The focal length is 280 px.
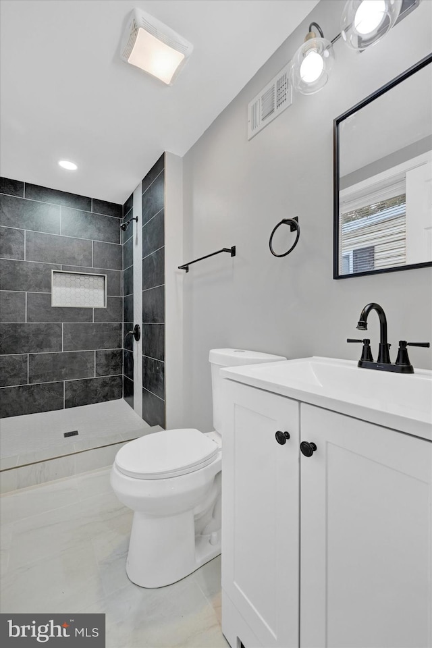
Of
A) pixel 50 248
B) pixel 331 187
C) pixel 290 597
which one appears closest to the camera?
pixel 290 597

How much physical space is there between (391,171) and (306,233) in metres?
0.37

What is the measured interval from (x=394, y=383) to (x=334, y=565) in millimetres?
483

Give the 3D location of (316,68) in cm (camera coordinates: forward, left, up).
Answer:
(105, -37, 95)

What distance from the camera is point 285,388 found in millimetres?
666

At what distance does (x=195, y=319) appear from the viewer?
6.80 ft

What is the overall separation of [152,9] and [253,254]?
3.71ft

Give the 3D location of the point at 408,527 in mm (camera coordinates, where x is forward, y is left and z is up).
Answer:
(455, -309, -327)

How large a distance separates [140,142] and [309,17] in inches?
51.8

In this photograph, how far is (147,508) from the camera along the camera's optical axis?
1058 millimetres

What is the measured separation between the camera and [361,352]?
100 cm

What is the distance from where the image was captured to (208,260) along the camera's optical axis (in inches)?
75.3

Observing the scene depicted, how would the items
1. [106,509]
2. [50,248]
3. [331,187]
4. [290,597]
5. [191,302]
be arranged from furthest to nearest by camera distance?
[50,248] → [191,302] → [106,509] → [331,187] → [290,597]

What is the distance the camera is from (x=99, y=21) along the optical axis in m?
1.28

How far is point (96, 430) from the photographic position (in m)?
2.44

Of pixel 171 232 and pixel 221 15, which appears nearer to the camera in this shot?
pixel 221 15

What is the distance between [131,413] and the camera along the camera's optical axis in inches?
113

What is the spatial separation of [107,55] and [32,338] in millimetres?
2394

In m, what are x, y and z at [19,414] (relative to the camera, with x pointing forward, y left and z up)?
(2.72, 1.88, -0.87)

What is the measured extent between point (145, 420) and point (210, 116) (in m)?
2.46

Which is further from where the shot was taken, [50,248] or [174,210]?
[50,248]

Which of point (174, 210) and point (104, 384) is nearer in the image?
point (174, 210)

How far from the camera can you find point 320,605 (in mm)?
597
